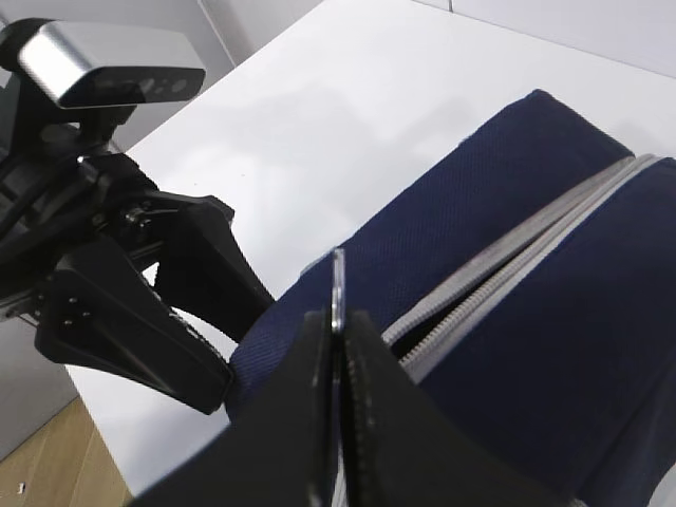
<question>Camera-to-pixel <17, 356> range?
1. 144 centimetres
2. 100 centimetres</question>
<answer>1</answer>
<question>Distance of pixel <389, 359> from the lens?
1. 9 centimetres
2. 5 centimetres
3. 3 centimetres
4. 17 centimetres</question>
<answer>1</answer>
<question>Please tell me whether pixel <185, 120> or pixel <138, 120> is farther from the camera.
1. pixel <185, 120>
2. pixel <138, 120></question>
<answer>2</answer>
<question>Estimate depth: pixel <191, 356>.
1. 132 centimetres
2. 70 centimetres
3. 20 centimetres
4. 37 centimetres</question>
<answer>3</answer>
